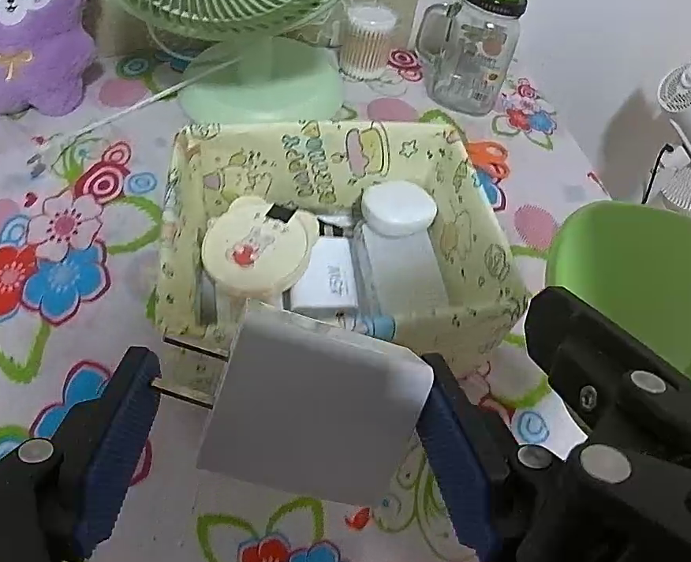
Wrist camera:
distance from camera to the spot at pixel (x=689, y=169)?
The depth is 64.0 cm.
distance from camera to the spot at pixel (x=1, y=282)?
The depth is 31.2 cm.
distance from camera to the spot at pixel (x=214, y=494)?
The depth is 26.7 cm.
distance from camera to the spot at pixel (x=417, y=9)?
The depth is 53.2 cm.
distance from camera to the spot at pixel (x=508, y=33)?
The depth is 41.8 cm.
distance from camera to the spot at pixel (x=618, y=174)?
The depth is 90.9 cm.
